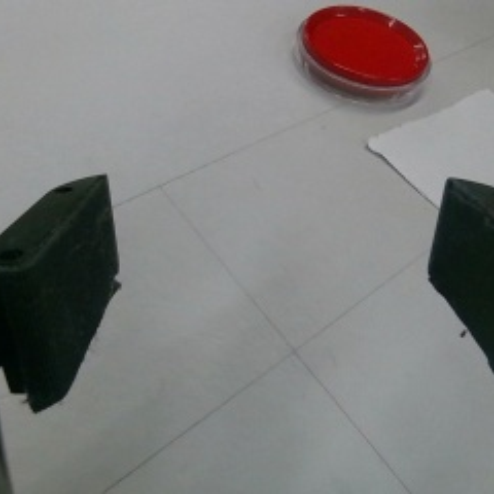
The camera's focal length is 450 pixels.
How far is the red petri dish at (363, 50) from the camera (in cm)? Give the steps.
Real size ≈ 7.7 cm
Edges: (299, 36), (429, 68)
Size in pixels = √((429 - 299)² + (68 - 36)²) = 134 px
Depth = focal length · real size / size in pixels = 450 · 7.7 / 134 = 25.9 cm
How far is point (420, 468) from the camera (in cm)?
14.5
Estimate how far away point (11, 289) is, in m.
0.071
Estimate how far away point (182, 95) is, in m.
0.234
